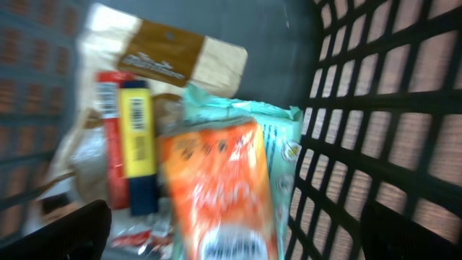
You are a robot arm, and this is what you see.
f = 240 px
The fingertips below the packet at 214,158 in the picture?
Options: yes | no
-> yes
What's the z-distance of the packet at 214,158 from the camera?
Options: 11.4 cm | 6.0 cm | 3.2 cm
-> 11.4 cm
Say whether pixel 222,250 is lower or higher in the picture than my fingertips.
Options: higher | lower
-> lower
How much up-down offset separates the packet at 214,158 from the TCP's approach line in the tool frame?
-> up 1.0 cm
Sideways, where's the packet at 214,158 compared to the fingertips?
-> left 0.8 cm
